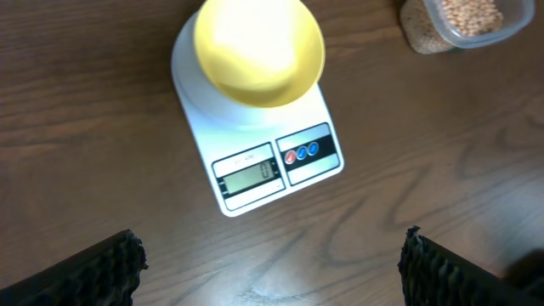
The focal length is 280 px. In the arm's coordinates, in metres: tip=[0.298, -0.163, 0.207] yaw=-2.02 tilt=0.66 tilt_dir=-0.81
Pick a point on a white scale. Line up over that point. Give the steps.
White scale: at (269, 148)
Spot straight below the gripper: (222, 215)
Error right in the picture ≈ 0.047 m
Error up in the picture ≈ 0.071 m
Picture right, in the arm's axes = (cos(yaw), sin(yaw)) = (cos(-2.02), sin(-2.02)) = (-0.434, -0.901)
Picture up, in the arm's axes = (-sin(yaw), cos(yaw)) = (0.901, -0.434)
Move = error right * picture right + error up * picture up = 0.047 * (-0.434, -0.901) + 0.071 * (0.901, -0.434) = (0.044, -0.073) m
Goal = tip + move = (0.298, -0.163) + (0.044, -0.073) = (0.342, -0.236) m
Length of the move = sqrt(0.044^2 + (-0.073)^2) = 0.085 m
Already lined up (within 0.02 m)? 0.085 >= 0.02, so no
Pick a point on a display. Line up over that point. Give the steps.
Display: at (257, 173)
Spot straight below the gripper: (222, 215)
Error right in the picture ≈ 0.036 m
Error up in the picture ≈ 0.044 m
Picture right, in the arm's axes = (cos(yaw), sin(yaw)) = (cos(-2.02), sin(-2.02)) = (-0.434, -0.901)
Picture up, in the arm's axes = (-sin(yaw), cos(yaw)) = (0.901, -0.434)
Move = error right * picture right + error up * picture up = 0.036 * (-0.434, -0.901) + 0.044 * (0.901, -0.434) = (0.024, -0.052) m
Goal = tip + move = (0.298, -0.163) + (0.024, -0.052) = (0.322, -0.215) m
Length of the move = sqrt(0.024^2 + (-0.052)^2) = 0.057 m
Already lined up (within 0.02 m)? 0.057 >= 0.02, so no
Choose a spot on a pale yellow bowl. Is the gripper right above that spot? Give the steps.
Pale yellow bowl: at (259, 45)
Spot straight below the gripper: (222, 215)
Error right in the picture ≈ 0.029 m
Error up in the picture ≈ 0.174 m
Picture right, in the arm's axes = (cos(yaw), sin(yaw)) = (cos(-2.02), sin(-2.02)) = (-0.434, -0.901)
Picture up, in the arm's axes = (-sin(yaw), cos(yaw)) = (0.901, -0.434)
Move = error right * picture right + error up * picture up = 0.029 * (-0.434, -0.901) + 0.174 * (0.901, -0.434) = (0.144, -0.102) m
Goal = tip + move = (0.298, -0.163) + (0.144, -0.102) = (0.442, -0.265) m
Length of the move = sqrt(0.144^2 + (-0.102)^2) = 0.176 m
Lined up (within 0.02 m)? 0.176 >= 0.02, so no
